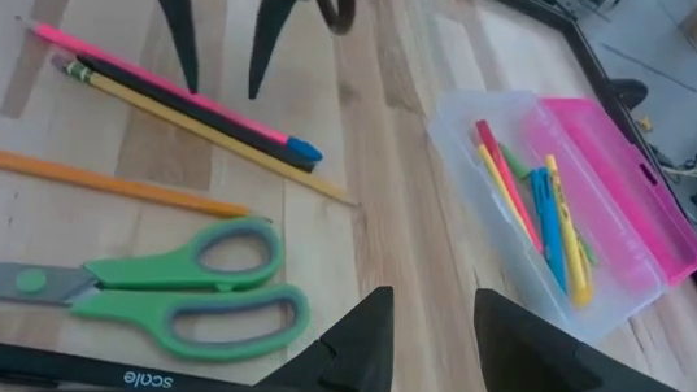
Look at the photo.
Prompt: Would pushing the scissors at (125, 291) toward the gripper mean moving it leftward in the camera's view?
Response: no

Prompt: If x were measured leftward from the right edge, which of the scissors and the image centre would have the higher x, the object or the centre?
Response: the object

